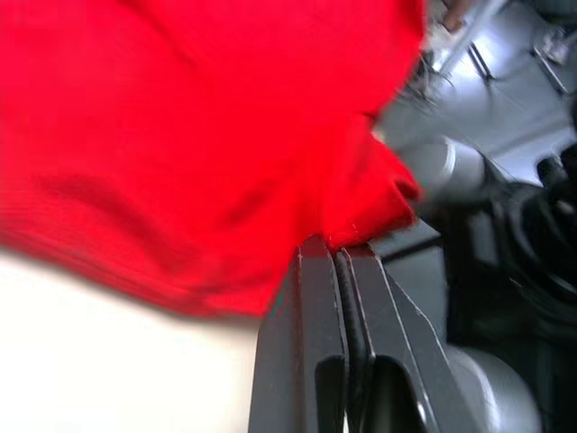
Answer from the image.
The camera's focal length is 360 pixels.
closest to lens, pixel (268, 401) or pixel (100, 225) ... pixel (268, 401)
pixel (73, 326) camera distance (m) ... 0.13
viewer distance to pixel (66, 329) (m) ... 0.13
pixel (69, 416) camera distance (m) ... 0.12
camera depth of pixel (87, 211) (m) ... 0.13
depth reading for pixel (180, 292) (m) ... 0.13
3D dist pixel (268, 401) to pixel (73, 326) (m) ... 0.11
